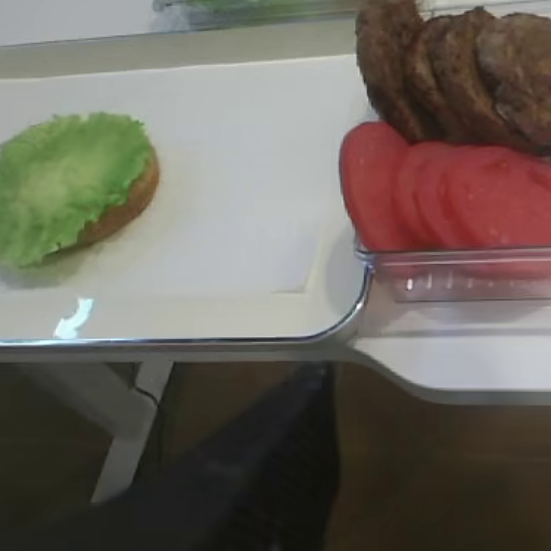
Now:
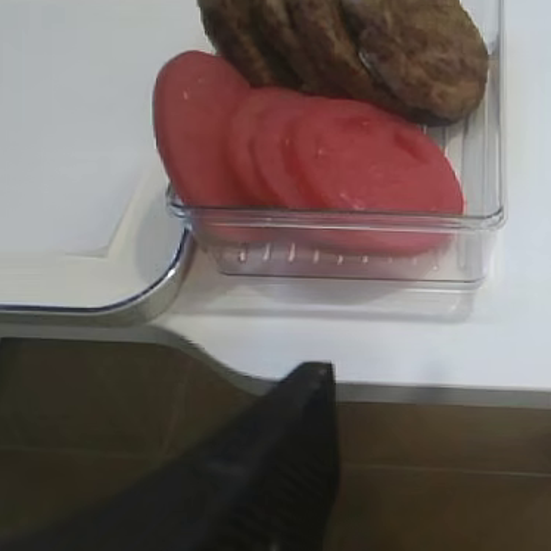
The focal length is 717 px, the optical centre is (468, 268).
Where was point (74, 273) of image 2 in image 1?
[282, 306]
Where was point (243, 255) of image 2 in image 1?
[410, 285]
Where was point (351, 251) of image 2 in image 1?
[499, 276]
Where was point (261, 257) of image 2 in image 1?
[425, 285]
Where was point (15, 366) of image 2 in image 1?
[200, 371]
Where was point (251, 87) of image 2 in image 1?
[408, 145]
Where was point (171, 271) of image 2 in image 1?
[358, 305]
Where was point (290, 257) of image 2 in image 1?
[449, 284]
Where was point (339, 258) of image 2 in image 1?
[489, 283]
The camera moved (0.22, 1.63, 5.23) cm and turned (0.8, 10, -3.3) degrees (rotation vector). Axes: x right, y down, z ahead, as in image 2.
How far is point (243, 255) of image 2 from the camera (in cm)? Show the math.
In image 1: (410, 285)
Lens distortion: small
Corrected for the turn = (410, 285) rotated by (-0.8, -10, 3.3) degrees = (280, 289)
Disparity in x = 280 - 243 = 37 px
Pixels from centre = 280 - 468 = -188 px
Depth = (focal length · move right - pixels from centre · move ahead) / disparity = (717 · 0.22 - (-188) · 5.23) / 37 = (157.74 - (-983.24)) / 37 = 1140.98 / 37 = 30.8 cm
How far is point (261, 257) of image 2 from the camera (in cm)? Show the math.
In image 1: (425, 285)
Lens distortion: small
Corrected for the turn = (425, 285) rotated by (-0.8, -10, 3.3) degrees = (296, 289)
Disparity in x = 296 - 261 = 35 px
Pixels from centre = 296 - 468 = -172 px
Depth = (focal length · move right - pixels from centre · move ahead) / disparity = (717 · 0.22 - (-172) · 5.23) / 35 = (157.74 - (-899.56)) / 35 = 1057.3 / 35 = 30.2 cm
